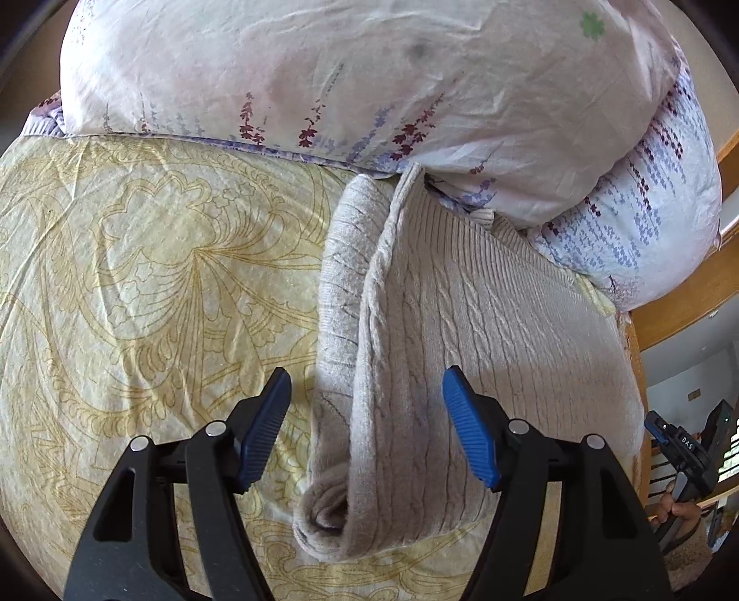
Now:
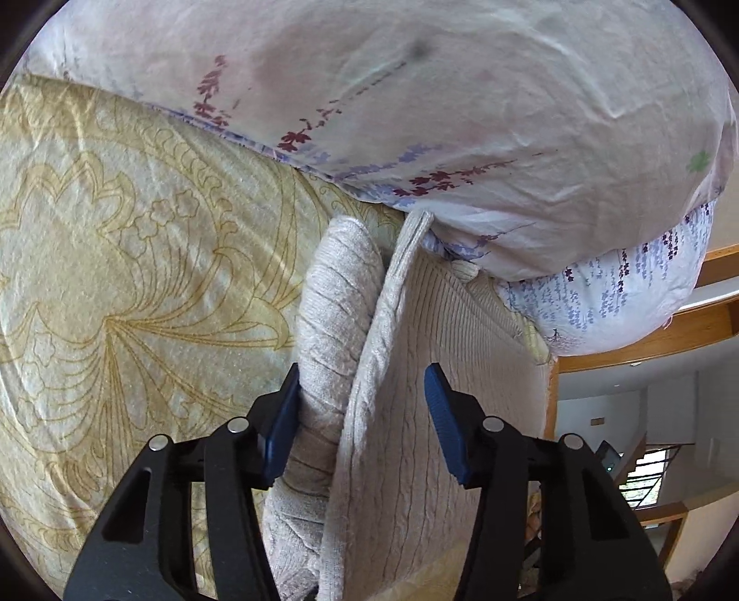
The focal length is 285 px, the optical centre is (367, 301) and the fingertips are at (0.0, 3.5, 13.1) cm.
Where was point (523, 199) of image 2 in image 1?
[475, 121]
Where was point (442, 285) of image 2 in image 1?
[465, 229]
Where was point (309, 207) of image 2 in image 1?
[335, 186]
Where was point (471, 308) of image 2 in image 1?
[508, 254]
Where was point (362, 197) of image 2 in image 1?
[375, 176]
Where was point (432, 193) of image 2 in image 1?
[415, 147]
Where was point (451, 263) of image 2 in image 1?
[468, 214]
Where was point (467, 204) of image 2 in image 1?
[444, 146]
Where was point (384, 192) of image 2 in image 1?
[384, 161]
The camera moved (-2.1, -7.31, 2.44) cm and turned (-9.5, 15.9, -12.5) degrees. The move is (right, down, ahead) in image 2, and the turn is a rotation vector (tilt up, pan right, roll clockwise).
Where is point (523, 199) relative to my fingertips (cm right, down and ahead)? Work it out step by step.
Same point in image 1: (475, 121)
Lens distortion: too large to triangulate
Depth by eye ≈ 11.5 cm
Right of the camera ≈ 7.5 cm
Down from the camera ≈ -4.9 cm
Offset = (right, down, depth) - fingertips = (7.5, -4.9, 11.5) - (0.0, 3.5, 13.1) = (7.5, -8.4, -1.6) cm
Between the fingers? no
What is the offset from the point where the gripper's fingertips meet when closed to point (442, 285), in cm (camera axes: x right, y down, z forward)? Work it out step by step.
Same point in image 1: (465, 229)
Lens distortion: small
With the camera's turn undone = (465, 229) rotated by (9.5, -15.9, 12.5) degrees = (403, 197)
Disparity in y = 197 - 285 = -88 px
Pixels from centre = 197 - 301 = -104 px
Depth = (focal length · move down - pixels from centre · move ahead) / disparity = (285 · (-7.31) - (-104) · 2.44) / (-88) = (-2083.35 - (-253.76)) / (-88) = -1829.59 / (-88) = 20.8 cm
Right of the camera = (x - centre x) · depth / focal length = (442 - 367) · 20.8 / 285 = 5.5 cm
Down from the camera = (y - centre y) · depth / focal length = (285 - 301) · 20.8 / 285 = -1.2 cm
Offset = (right, down, depth) - fingertips = (5.5, -1.2, 20.8) - (0.0, 3.5, 13.1) = (5.5, -4.7, 7.7) cm
Between the fingers? no
